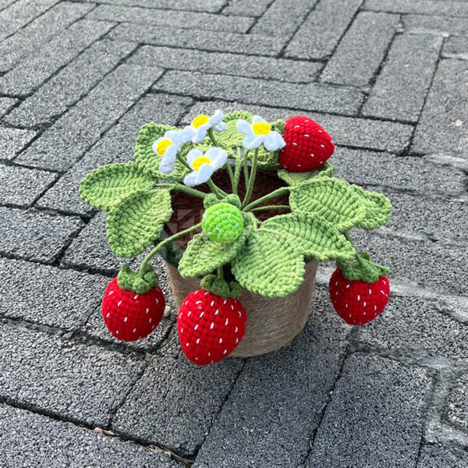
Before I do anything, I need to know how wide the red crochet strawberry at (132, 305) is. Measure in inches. 2.0 in
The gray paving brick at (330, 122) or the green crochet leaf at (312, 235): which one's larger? the gray paving brick
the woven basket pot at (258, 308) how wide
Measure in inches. 5.1 in
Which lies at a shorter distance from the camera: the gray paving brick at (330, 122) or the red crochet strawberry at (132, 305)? the red crochet strawberry
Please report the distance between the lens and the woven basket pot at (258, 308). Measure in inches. 25.6 in
